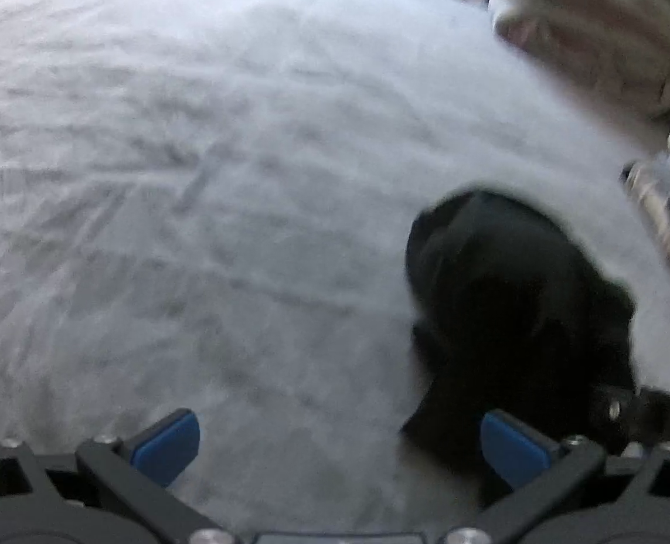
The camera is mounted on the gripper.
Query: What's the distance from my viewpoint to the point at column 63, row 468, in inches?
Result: 3.0 in
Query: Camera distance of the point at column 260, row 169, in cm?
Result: 29.5 cm
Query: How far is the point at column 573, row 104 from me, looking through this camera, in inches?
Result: 25.6 in
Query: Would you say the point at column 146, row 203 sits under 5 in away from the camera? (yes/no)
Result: no
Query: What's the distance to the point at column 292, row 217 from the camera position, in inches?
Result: 10.6 in
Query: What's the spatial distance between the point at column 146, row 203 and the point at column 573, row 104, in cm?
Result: 71.6 cm
